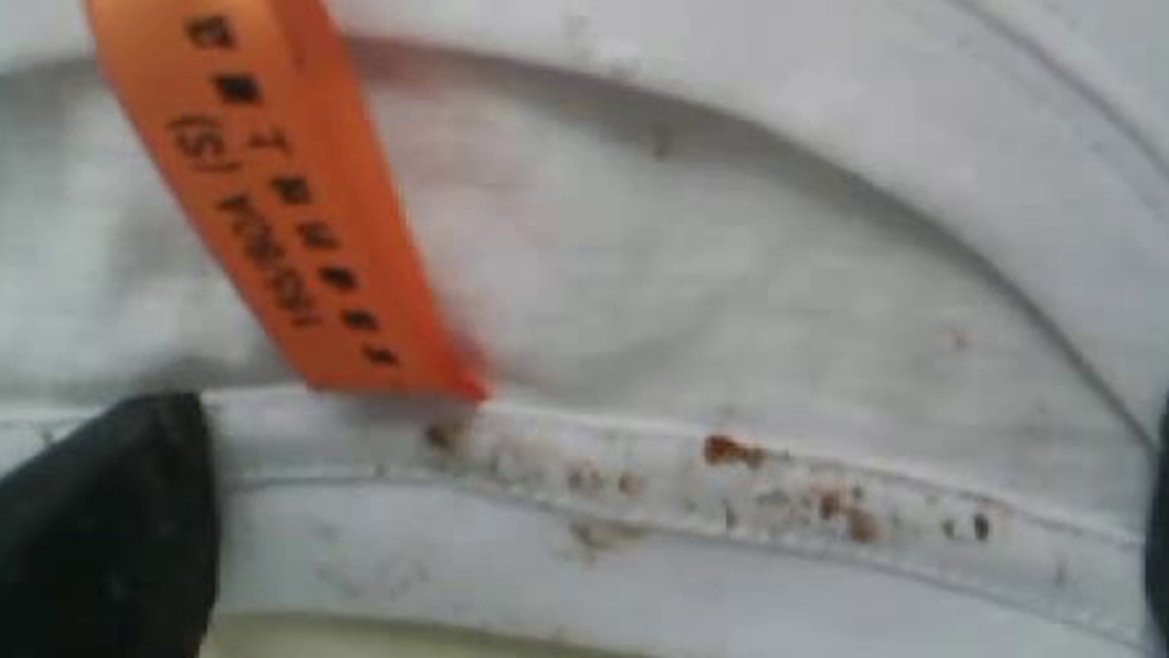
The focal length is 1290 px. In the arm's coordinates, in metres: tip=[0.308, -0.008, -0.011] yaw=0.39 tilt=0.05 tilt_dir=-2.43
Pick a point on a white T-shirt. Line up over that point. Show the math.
White T-shirt: pixel (931, 19)
Spot straight below the gripper: (697, 471)
Error right in the image ≈ 0.019 m
Error up in the image ≈ 0.044 m
Image right, in the arm's axes = (cos(yaw), sin(yaw)) = (cos(0.39), sin(0.39)) = (0.925, 0.380)
Image up, in the arm's axes = (-sin(yaw), cos(yaw)) = (-0.380, 0.925)
Move = error right * image right + error up * image up = 0.019 * (0.925, 0.380) + 0.044 * (-0.380, 0.925) = (0.001, 0.048) m
Target = tip + move = (0.308, -0.008) + (0.001, 0.048) = (0.309, 0.040) m
Distance to move = sqrt(0.001^2 + 0.048^2) = 0.048 m
Lined up already (within 0.02 m)? 0.048 >= 0.02, so no
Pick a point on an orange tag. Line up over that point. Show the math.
Orange tag: pixel (226, 66)
Spot straight below the gripper: (697, 471)
Error right in the image ≈ -0.035 m
Error up in the image ≈ 0.044 m
Image right, in the arm's axes = (cos(yaw), sin(yaw)) = (cos(0.39), sin(0.39)) = (0.925, 0.380)
Image up, in the arm's axes = (-sin(yaw), cos(yaw)) = (-0.380, 0.925)
Move = error right * image right + error up * image up = -0.035 * (0.925, 0.380) + 0.044 * (-0.380, 0.925) = (-0.049, 0.027) m
Target = tip + move = (0.308, -0.008) + (-0.049, 0.027) = (0.259, 0.019) m
Distance to move = sqrt((-0.049)^2 + 0.027^2) = 0.056 m
Lined up already (within 0.02 m)? 0.056 >= 0.02, so no
